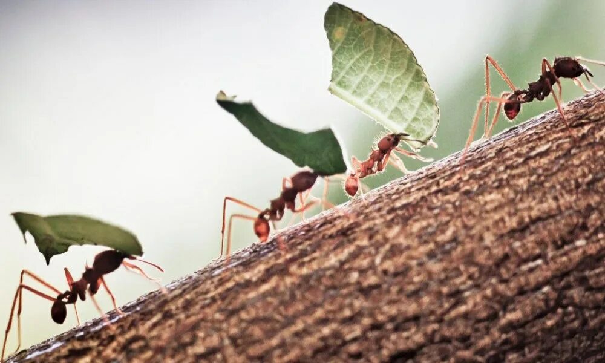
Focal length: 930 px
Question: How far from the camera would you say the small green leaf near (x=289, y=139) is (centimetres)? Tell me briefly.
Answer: 9 centimetres from the camera.

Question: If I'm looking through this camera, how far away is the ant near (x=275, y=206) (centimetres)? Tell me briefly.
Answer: Estimated at 10 centimetres.

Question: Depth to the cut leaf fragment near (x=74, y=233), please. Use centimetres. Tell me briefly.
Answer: Somewhere near 9 centimetres.

